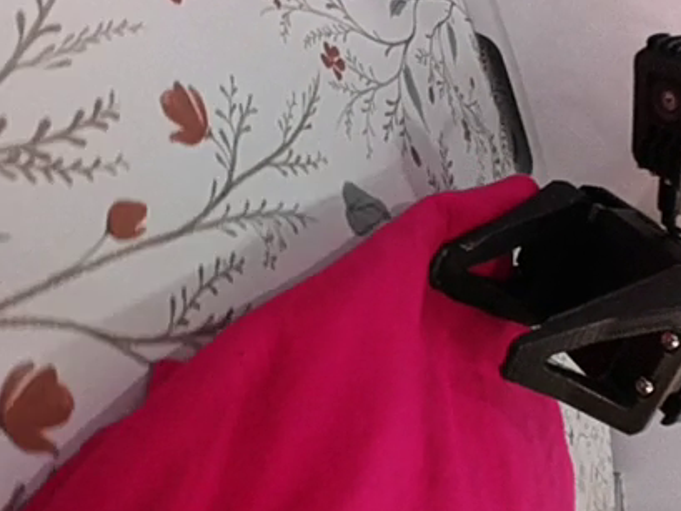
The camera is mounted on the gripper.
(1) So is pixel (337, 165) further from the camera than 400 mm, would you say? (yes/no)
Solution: no
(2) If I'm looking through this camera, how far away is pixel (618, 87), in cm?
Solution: 33.3 cm
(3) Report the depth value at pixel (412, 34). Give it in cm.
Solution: 26.5 cm
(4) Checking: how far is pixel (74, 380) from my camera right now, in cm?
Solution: 9.2 cm
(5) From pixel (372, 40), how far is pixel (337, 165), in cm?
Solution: 7.3 cm
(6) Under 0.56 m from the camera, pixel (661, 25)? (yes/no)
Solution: yes
